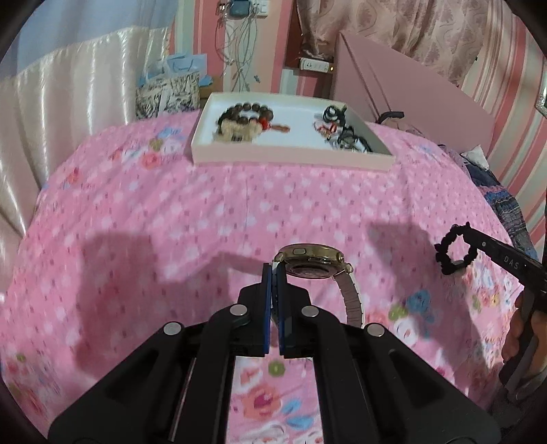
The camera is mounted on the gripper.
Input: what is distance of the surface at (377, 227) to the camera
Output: About 24.7 cm
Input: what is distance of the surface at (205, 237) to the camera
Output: About 21.1 cm
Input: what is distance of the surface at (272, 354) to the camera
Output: About 14.5 cm
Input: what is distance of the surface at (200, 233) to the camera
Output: About 21.3 cm
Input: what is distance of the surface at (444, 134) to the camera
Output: About 110.4 cm
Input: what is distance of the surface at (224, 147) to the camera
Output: About 27.0 cm
